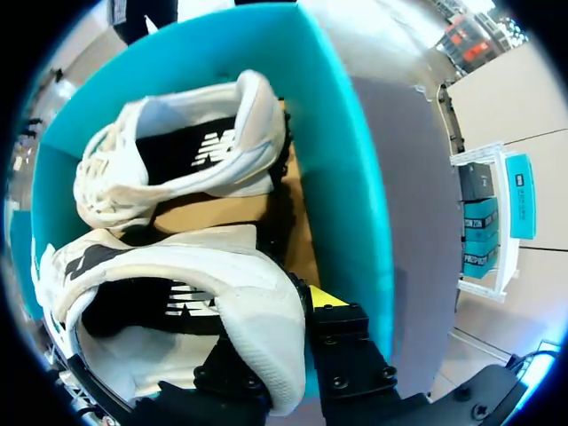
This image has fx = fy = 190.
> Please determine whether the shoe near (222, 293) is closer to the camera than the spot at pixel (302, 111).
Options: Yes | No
Yes
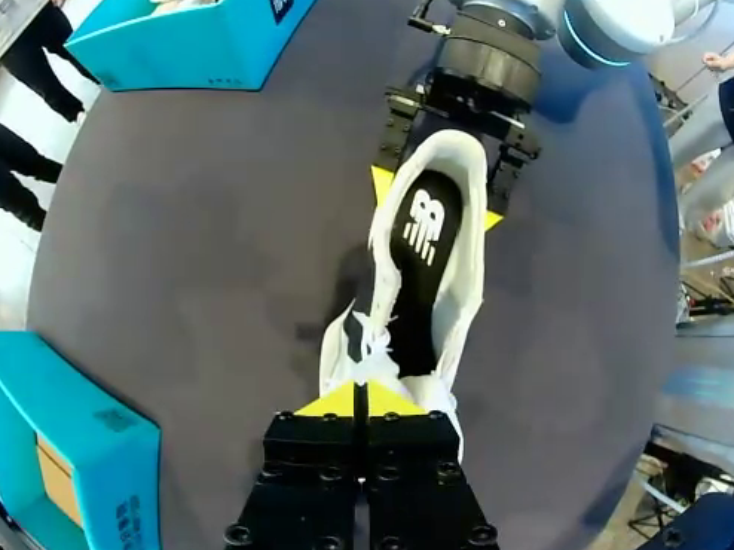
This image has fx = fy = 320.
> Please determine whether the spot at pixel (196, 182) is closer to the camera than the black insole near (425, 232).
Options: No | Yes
No
